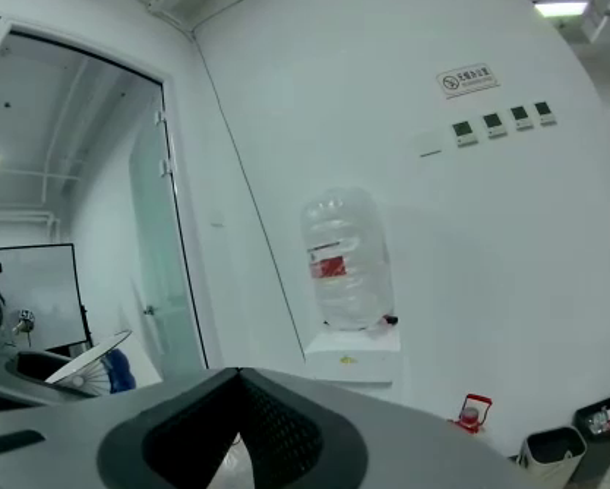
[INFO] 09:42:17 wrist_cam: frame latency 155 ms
Which is closer to where the photo was taken from, the dispenser at pixel (350, 347) or the spot at (113, 117)? Answer: dispenser at pixel (350, 347)
Work out how far the dispenser at pixel (350, 347) is from the spot at (113, 117). I need it in metres. Number only. Answer: 3.006
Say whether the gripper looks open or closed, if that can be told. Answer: It can't be told for sure, because no separate fingertips are clearly visible, only a grey and black housing at the bottom edge.
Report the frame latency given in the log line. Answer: 155 ms
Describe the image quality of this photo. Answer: The photo is brightly lit but a bit soft, with noticeable wide-angle distortion.
Would you say the spot at (97, 154) lies more than 5 m from where the camera is? (Y/N) Answer: N
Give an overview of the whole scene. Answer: A white-walled indoor space holds a large clear water jug upside down on a white stand, with a small sign and a row of four control panels on the wall to its right. On the left, an open doorway with a frosted glass door leads to a room with a whiteboard. Bins and a red-handled object stand at the lower right, and grey and black hardware fills the bottom edge.
